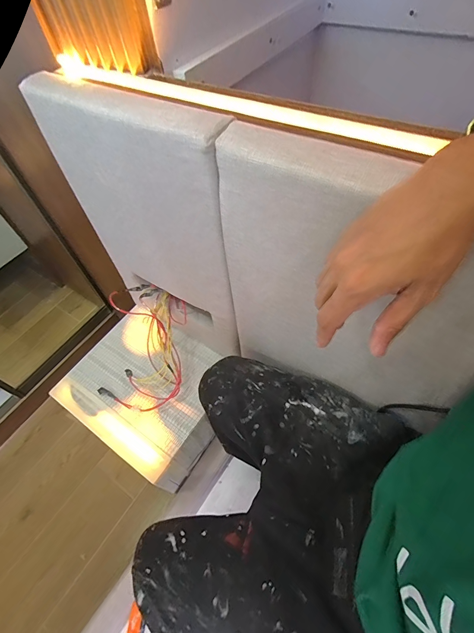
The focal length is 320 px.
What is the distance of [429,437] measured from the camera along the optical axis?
385mm

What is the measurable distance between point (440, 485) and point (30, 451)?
4.537 ft

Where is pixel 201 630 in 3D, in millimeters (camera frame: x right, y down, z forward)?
(-49, 431, 438)

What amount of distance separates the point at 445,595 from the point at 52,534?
1.27 m

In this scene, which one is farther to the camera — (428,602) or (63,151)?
(63,151)

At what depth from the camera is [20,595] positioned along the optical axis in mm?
1000

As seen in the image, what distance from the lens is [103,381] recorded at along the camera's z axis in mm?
761

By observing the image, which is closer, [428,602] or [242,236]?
[428,602]

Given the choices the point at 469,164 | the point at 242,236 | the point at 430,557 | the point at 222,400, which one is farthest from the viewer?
the point at 222,400

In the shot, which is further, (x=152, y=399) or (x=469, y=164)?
(x=152, y=399)

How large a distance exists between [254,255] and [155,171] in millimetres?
169

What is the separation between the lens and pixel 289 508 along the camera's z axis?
0.50m

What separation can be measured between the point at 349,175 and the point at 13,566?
1.47 metres

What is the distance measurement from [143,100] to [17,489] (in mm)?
1365

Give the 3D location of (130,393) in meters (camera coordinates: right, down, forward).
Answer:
(-0.247, 0.179, 0.740)

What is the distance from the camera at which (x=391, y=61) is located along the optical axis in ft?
2.23

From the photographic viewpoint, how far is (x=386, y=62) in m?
0.69

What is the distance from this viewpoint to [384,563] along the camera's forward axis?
35.2 cm

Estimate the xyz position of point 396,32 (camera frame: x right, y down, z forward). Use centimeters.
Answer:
(31.2, -55.6, 62.5)

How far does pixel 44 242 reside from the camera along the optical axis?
4.682 ft

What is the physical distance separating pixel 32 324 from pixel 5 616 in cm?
107.7

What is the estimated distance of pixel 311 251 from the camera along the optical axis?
1.168 feet

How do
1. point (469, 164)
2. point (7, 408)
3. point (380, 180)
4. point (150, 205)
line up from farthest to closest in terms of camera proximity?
point (7, 408) → point (150, 205) → point (380, 180) → point (469, 164)
